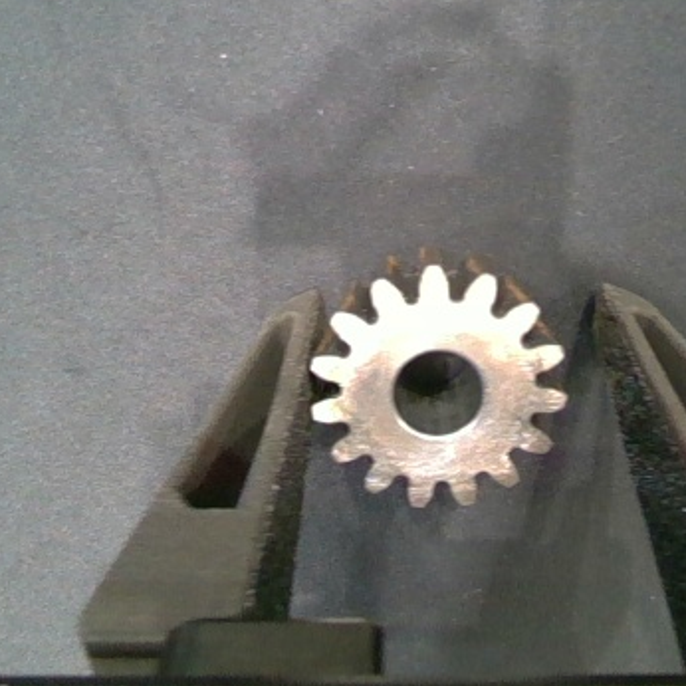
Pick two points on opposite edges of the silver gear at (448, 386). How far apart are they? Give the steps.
True size: about 3.2 cm
Endpoints: (342, 386), (544, 386)
Size in the image = 544 - 342 = 202 px
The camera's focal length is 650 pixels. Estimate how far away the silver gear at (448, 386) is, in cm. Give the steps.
Distance = focal length * true size / size in the image = 650 * 3.2 / 202 = 10.3 cm
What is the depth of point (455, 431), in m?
0.11
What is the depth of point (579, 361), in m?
0.13
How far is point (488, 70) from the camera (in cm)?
11.3
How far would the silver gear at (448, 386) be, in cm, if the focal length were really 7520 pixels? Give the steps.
Distance = focal length * true size / size in the image = 7520 * 3.2 / 202 = 119.1 cm
